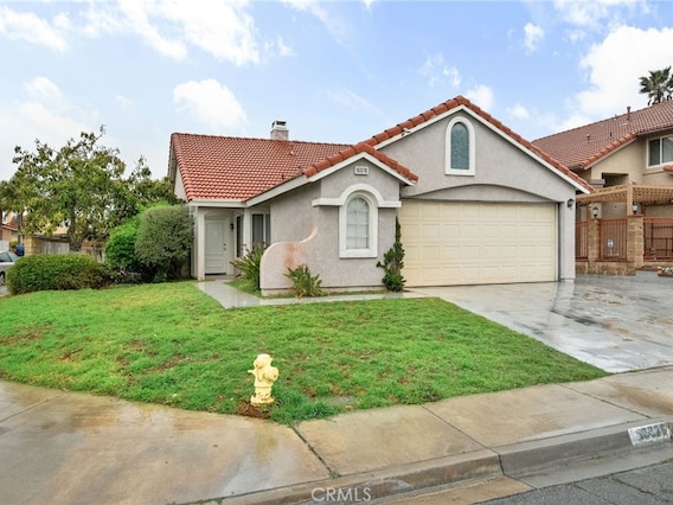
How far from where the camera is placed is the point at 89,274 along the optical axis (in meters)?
16.1

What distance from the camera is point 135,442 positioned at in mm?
4787

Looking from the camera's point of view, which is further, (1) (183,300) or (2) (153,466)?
(1) (183,300)

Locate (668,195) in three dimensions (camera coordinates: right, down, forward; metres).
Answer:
(13.37, -2.31, 20.49)

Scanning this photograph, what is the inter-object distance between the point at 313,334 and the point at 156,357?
7.49ft

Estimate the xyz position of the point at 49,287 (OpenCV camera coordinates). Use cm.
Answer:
(-845, 103, 1545)

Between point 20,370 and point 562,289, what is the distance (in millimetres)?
12710

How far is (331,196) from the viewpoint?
12140 mm

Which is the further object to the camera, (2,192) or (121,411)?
(2,192)

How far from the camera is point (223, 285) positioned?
14.9 meters

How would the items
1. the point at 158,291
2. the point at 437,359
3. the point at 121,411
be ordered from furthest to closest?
the point at 158,291 → the point at 437,359 → the point at 121,411

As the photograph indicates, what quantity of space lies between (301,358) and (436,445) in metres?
2.66

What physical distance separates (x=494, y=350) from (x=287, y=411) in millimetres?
3698

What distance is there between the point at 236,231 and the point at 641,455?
50.4 ft

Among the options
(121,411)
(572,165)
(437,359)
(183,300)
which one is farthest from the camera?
(572,165)

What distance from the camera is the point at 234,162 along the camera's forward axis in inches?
771

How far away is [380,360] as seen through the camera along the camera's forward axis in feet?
22.7

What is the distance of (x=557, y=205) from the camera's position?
16.1 meters

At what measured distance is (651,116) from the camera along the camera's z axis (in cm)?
2437

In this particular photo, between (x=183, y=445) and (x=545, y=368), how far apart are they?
4850 mm

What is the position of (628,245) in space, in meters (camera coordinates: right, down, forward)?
(10.29, -0.23, 17.98)

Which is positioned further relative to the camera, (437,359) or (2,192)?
(2,192)

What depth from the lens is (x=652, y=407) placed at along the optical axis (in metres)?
5.80
